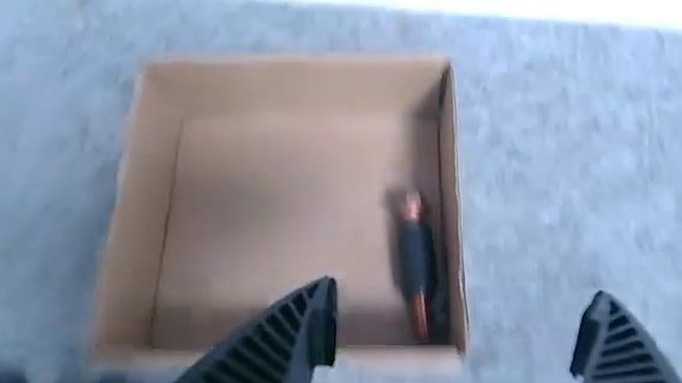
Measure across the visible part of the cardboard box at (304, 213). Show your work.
True span ≈ 16.1 cm
Edge pixels: (113, 213), (458, 213)
Span in the image = 458 - 113 = 345 px
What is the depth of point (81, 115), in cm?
32.6
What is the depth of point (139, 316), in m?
0.269
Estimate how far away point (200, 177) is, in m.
0.308
